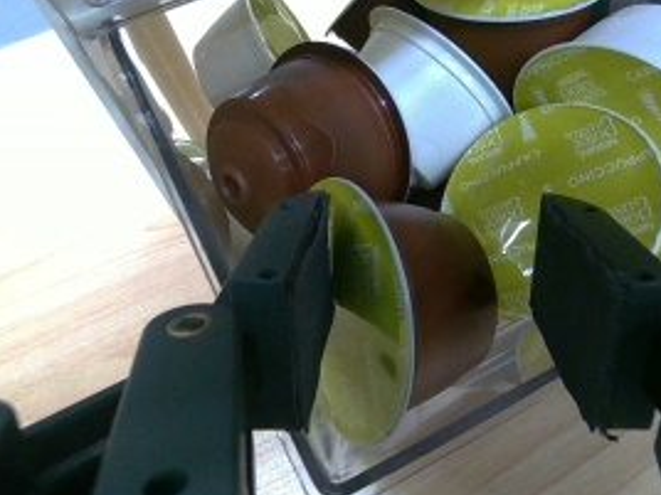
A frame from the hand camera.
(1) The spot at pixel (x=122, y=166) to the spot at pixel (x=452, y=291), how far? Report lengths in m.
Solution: 0.219 m
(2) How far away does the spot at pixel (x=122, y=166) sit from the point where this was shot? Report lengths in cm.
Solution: 27.2 cm
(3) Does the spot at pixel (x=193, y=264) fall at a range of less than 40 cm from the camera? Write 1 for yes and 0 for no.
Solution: 1
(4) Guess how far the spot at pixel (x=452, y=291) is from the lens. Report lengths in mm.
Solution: 95 mm
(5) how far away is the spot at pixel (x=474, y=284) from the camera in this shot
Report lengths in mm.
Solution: 99 mm
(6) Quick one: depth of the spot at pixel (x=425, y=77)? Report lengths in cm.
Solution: 13.0 cm
